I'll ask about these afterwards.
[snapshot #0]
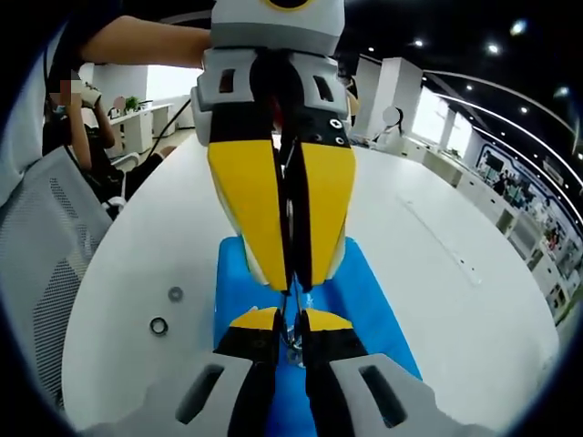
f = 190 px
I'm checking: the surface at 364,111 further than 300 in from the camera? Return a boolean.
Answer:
false
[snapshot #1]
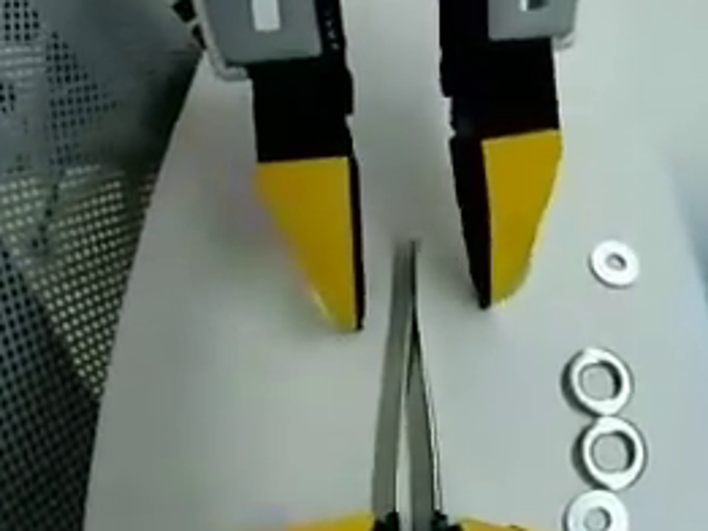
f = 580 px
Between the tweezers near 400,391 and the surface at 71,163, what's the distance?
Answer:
about 5.9 in
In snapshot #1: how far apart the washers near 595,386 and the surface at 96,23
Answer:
about 8.6 in
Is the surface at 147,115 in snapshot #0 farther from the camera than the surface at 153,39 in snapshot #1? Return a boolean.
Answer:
true
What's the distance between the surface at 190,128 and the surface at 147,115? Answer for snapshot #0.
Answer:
about 64.7 in
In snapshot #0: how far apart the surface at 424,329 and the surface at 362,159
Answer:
about 23.5 in
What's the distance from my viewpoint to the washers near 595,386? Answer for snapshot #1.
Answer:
about 5.5 in
